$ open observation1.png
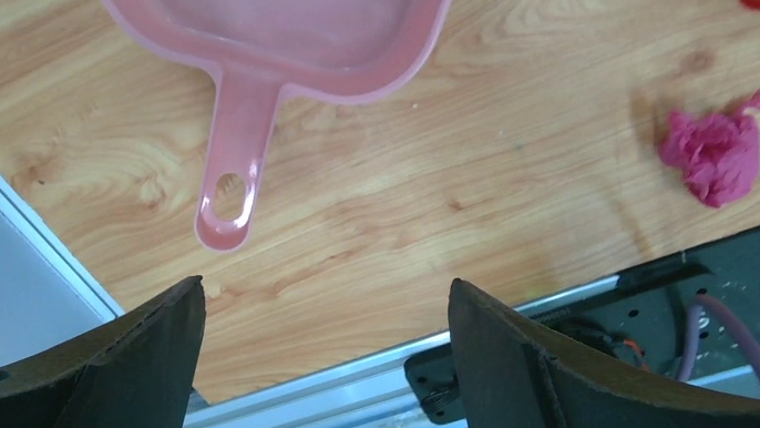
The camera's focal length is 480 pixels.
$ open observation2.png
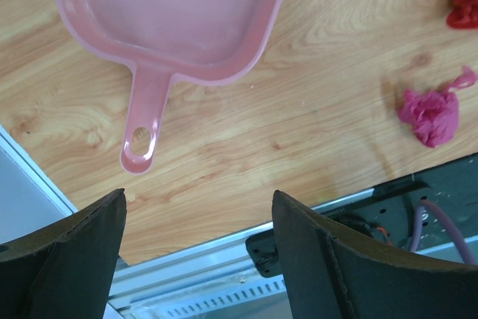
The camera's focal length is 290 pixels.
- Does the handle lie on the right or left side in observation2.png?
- left
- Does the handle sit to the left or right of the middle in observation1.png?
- left
